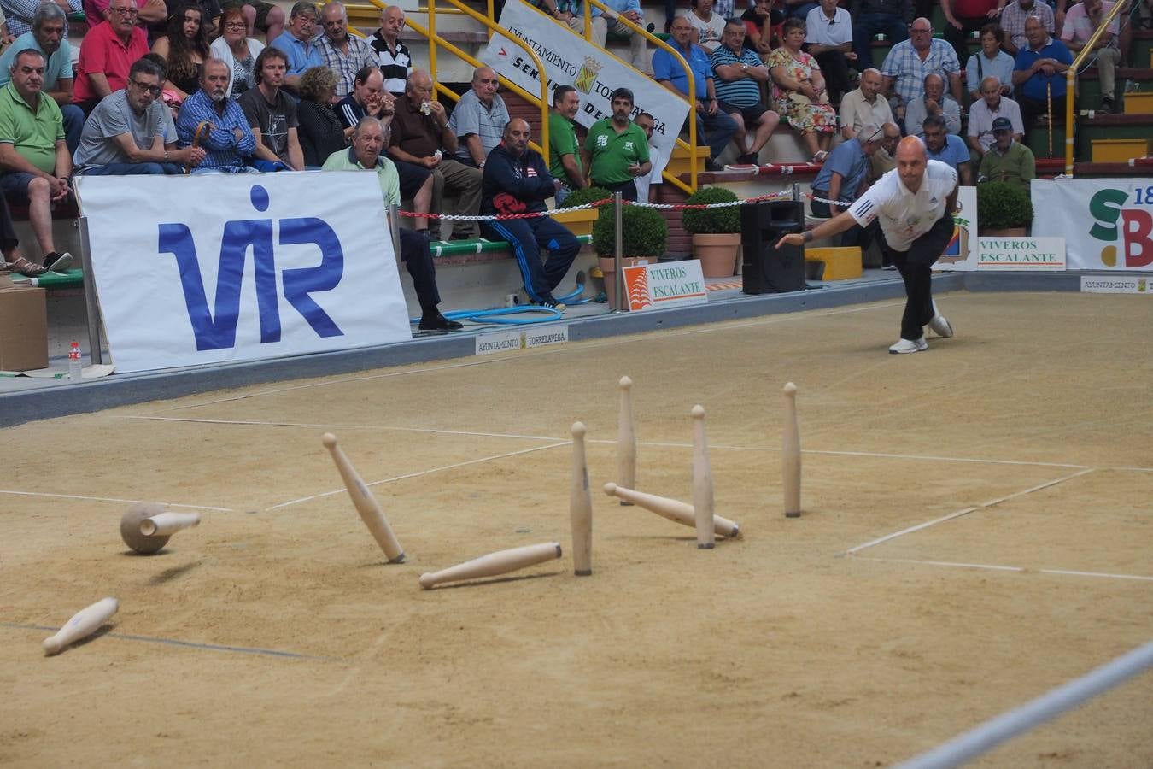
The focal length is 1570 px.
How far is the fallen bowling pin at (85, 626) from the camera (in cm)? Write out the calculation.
Edges: (42, 647), (118, 605)
Actual size ≈ 31.5 cm
Size in pixels = √((118 − 42)² + (647 − 605)²) = 87 px
Depth = focal length × actual size / size in pixels = 1570 × 31.5 / 87 = 568.4 cm
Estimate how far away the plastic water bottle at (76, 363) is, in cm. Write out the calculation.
Edges: (74, 341), (75, 380)
Actual size ≈ 30.3 cm
Size in pixels = √((75 − 74)² + (380 − 341)²) = 39 px
Depth = focal length × actual size / size in pixels = 1570 × 30.3 / 39 = 1219.8 cm
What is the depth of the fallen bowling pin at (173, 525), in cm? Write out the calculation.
Edges: (140, 524), (198, 524)
Actual size ≈ 25.3 cm
Size in pixels = 198 − 140 = 58 px
Depth = focal length × actual size / size in pixels = 1570 × 25.3 / 58 = 684.8 cm
